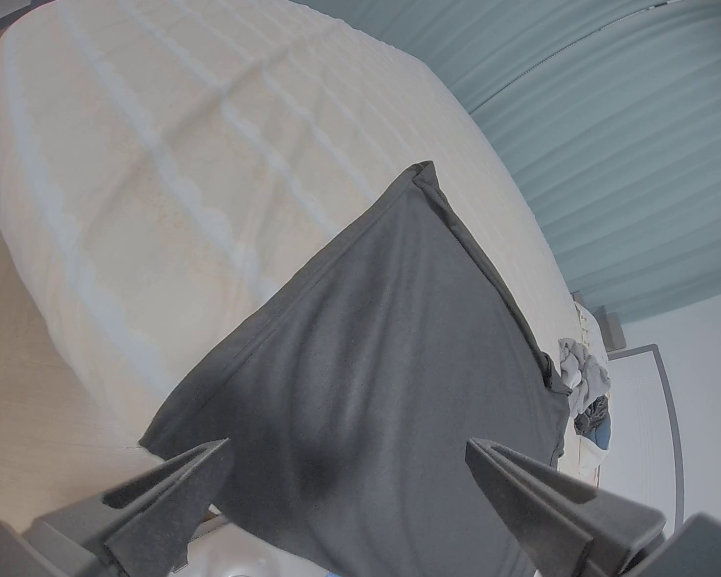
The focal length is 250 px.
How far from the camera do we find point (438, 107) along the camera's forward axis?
24.73 inches

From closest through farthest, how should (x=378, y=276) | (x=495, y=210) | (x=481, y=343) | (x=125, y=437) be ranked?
1. (x=125, y=437)
2. (x=378, y=276)
3. (x=481, y=343)
4. (x=495, y=210)

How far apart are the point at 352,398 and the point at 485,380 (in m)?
0.183

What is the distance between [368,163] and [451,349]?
0.666 feet

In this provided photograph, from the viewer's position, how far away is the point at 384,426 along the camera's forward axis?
0.147 metres

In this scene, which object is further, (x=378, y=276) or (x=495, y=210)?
(x=495, y=210)

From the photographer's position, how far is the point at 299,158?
19.5 centimetres

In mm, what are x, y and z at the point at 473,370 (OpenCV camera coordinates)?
(115, 81, 237)

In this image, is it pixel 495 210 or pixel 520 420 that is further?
pixel 495 210

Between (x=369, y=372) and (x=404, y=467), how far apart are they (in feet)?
0.245

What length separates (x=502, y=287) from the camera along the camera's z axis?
35.9 cm

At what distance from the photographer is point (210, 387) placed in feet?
0.331

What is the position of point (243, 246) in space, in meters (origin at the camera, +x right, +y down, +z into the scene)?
(-0.069, -0.026, 0.141)

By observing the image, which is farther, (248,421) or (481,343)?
(481,343)

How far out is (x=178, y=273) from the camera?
11.3cm

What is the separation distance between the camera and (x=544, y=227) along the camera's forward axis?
1348mm

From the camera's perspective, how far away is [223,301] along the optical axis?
0.405ft

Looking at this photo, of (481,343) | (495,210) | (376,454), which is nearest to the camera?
(376,454)

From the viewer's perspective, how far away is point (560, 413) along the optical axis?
16.24 inches

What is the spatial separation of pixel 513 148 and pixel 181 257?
165.3 centimetres

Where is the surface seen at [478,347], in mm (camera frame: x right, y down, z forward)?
(130, 62, 260)

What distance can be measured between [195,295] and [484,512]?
1.058ft

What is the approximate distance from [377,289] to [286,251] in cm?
7.0
